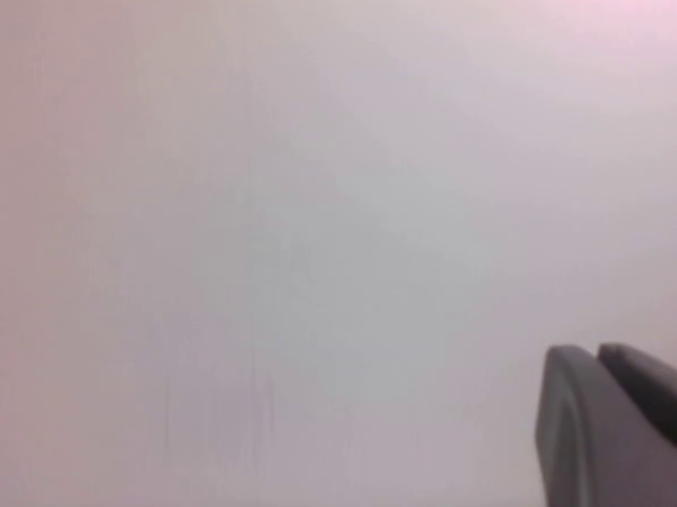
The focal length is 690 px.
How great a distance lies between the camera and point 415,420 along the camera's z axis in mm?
584

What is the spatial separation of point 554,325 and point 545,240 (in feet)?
0.23

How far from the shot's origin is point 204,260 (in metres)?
0.58

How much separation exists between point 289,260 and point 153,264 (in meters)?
0.12

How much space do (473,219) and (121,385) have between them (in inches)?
13.15

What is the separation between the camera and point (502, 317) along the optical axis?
57.3 centimetres

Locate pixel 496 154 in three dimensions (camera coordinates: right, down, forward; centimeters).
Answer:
(12.8, -8.1, 56.3)

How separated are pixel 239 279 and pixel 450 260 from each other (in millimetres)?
178

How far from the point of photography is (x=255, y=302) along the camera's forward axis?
0.58 meters

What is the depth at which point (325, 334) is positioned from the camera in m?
0.58

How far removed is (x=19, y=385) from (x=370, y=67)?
0.41 metres

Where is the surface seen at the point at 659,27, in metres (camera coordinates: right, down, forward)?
(0.249, -0.176, 0.546)

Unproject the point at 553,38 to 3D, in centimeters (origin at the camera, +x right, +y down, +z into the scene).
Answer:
(16.9, -17.0, 55.3)

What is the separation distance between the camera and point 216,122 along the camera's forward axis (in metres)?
0.57

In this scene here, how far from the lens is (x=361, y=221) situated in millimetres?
574

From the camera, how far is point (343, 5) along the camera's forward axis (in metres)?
0.56

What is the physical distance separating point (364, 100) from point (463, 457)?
311 millimetres

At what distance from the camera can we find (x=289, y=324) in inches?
23.00
